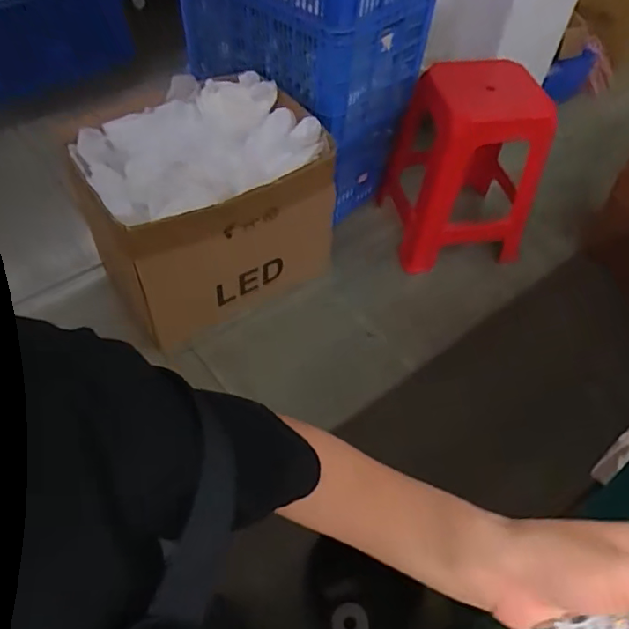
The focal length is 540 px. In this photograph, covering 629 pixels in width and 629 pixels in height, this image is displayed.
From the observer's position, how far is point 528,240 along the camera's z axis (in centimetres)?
178.6

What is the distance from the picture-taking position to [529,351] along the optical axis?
6.260 ft

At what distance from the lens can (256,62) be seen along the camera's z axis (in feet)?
5.253

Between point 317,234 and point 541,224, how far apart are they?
826mm

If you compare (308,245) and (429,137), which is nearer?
(308,245)

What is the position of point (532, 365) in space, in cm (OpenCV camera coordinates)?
(77.7, 18.0, 191.1)

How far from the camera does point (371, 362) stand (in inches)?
62.58

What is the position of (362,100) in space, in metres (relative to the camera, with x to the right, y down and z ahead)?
(0.135, -0.602, 1.511)

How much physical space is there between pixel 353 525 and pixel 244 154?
1163 millimetres

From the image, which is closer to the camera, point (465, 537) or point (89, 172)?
point (465, 537)

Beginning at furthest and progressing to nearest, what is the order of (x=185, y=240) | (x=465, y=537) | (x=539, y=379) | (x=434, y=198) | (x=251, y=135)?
(x=539, y=379), (x=434, y=198), (x=251, y=135), (x=185, y=240), (x=465, y=537)

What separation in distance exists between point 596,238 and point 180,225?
1.249 meters

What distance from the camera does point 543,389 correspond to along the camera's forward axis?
6.241 ft

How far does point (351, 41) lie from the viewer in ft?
4.253

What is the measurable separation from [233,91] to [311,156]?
31.3cm

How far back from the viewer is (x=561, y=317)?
1816 mm

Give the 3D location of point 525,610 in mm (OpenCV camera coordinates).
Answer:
(109, 153, 277)

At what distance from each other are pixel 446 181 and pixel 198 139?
66.8 centimetres

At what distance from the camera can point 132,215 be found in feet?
4.523

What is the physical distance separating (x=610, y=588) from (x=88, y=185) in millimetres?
1295

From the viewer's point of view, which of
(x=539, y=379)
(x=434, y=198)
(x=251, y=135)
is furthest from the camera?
(x=539, y=379)

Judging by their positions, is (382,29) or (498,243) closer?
(382,29)

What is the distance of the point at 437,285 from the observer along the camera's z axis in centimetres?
166.6
